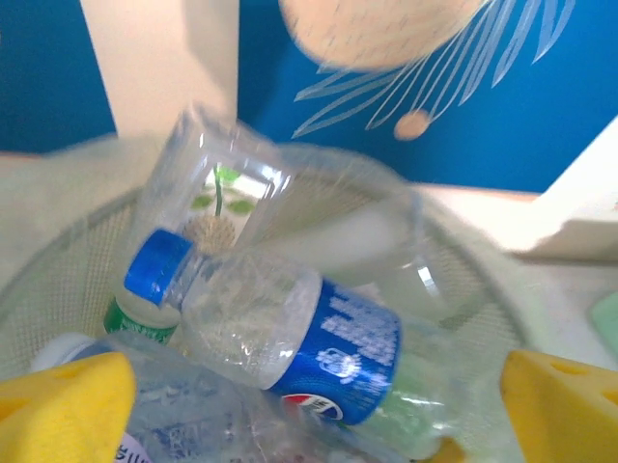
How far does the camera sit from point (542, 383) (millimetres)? 78mm
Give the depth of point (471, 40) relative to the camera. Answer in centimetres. 34.2cm
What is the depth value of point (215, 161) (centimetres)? 17.5cm
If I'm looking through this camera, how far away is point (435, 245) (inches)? 8.7in
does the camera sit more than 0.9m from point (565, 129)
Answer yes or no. no
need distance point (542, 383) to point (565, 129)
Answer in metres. 0.452m
